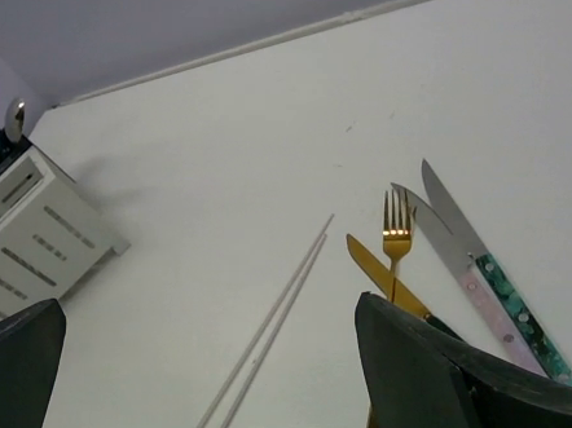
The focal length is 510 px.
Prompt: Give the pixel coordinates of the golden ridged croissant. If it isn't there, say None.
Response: None

